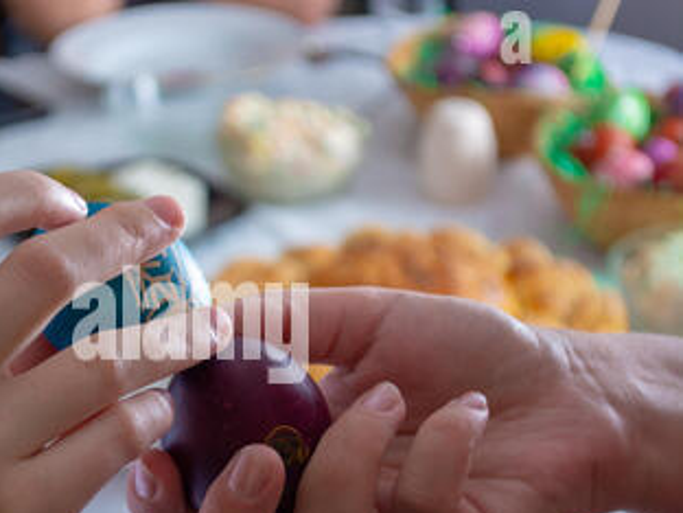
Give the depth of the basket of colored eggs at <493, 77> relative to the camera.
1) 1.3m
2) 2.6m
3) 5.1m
1)
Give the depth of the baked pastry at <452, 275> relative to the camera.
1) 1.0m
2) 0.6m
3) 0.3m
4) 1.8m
1)
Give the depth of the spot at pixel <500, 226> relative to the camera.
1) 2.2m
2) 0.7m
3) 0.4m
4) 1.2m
4)
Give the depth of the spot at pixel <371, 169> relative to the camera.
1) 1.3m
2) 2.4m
1)
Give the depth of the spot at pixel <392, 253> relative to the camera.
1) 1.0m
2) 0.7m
1)
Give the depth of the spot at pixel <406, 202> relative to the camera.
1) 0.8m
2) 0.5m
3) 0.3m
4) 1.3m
4)
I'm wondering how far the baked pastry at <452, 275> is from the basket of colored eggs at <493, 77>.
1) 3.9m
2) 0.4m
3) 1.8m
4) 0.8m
2)
